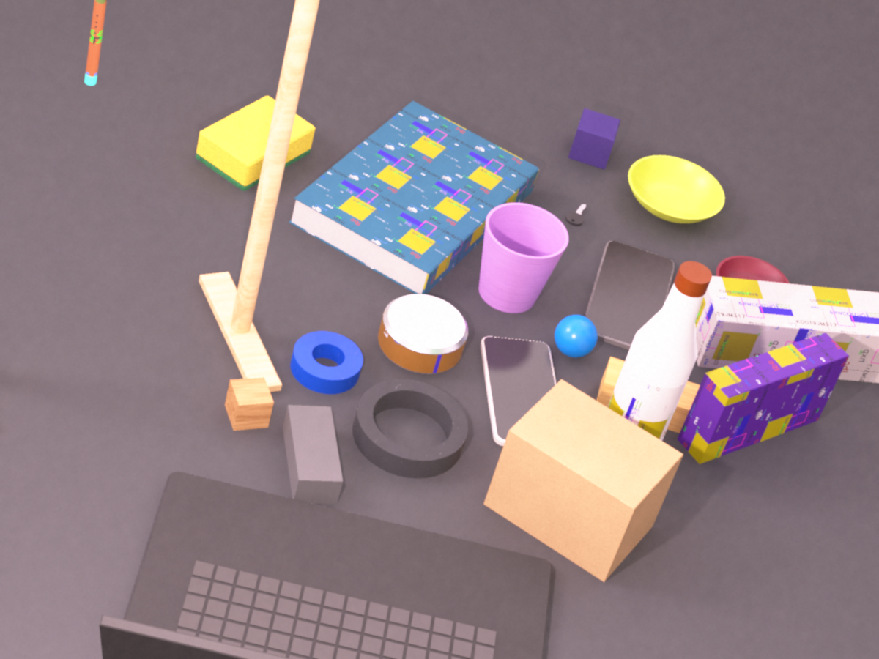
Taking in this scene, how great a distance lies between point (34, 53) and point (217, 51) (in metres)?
0.21

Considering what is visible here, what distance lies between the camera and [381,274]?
6.703 ft

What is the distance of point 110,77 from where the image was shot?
2188mm

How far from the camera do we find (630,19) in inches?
98.86

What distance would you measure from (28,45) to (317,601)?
2.693ft

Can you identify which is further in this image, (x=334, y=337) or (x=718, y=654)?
(x=334, y=337)

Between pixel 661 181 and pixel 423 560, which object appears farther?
pixel 661 181

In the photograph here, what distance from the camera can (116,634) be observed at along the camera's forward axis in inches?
55.50

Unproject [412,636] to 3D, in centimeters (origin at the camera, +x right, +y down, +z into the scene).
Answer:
(-2.3, 25.9, 168.7)

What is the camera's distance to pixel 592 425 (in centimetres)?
179.9

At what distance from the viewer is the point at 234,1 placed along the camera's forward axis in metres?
2.35

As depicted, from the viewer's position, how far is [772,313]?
2.03 m

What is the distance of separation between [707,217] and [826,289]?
177 millimetres

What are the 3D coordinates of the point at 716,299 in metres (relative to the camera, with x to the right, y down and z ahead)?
(0.280, -0.030, 2.026)

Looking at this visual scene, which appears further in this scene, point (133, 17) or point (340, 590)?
point (133, 17)

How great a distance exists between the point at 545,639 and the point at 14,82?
2.866 feet

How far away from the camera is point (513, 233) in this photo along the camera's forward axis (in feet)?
6.75
